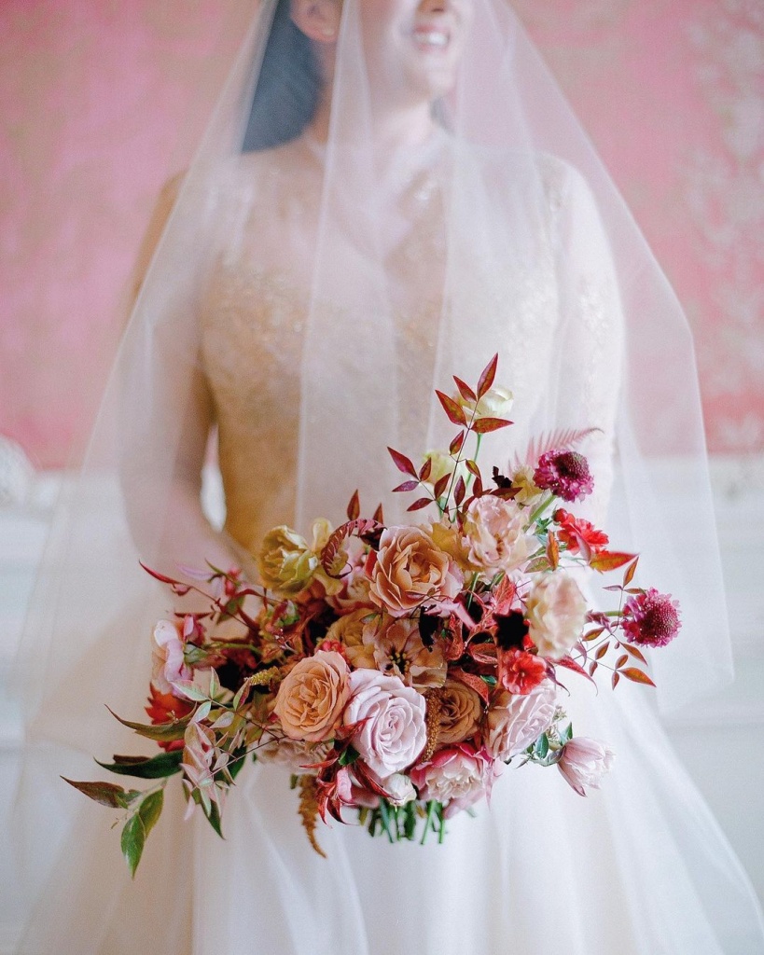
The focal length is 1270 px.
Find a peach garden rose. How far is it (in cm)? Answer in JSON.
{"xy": [411, 571], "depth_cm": 84.0}
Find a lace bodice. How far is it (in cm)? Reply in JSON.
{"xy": [418, 256], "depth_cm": 115.9}
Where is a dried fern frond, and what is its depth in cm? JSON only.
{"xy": [552, 444], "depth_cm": 96.3}
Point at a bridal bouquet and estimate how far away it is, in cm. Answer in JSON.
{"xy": [396, 648], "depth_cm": 87.0}
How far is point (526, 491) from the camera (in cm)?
87.1
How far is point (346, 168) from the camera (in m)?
1.115
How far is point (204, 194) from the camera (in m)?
1.174
